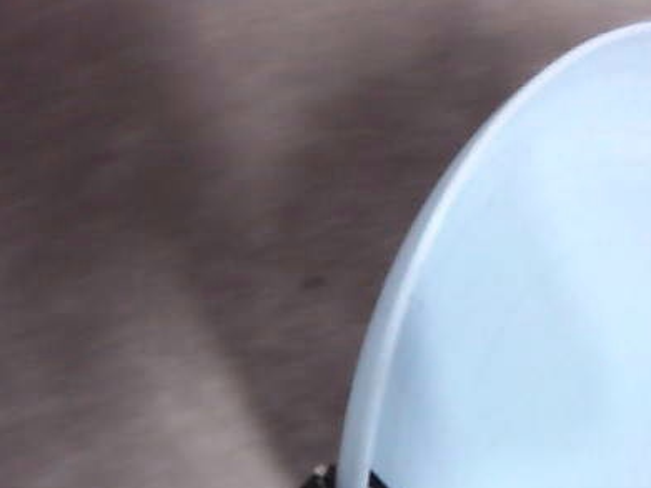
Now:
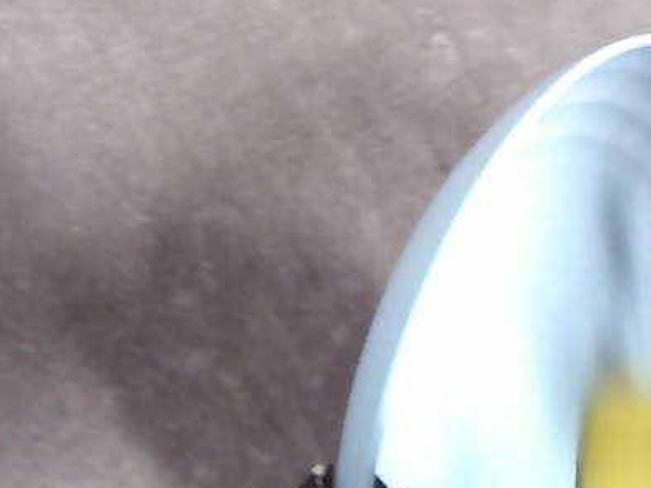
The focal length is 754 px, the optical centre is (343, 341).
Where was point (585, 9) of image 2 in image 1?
out of view
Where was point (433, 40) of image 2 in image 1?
out of view
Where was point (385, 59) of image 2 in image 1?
out of view
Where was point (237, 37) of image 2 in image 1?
out of view
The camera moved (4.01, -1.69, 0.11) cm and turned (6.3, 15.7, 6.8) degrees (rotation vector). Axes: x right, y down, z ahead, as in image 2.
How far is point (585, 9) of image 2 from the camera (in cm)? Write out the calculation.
Match in image 1: out of view, so can't triangulate
Estimated depth: about 35.8 cm
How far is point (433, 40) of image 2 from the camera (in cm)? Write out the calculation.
Match in image 1: out of view, so can't triangulate
Estimated depth: about 31.8 cm
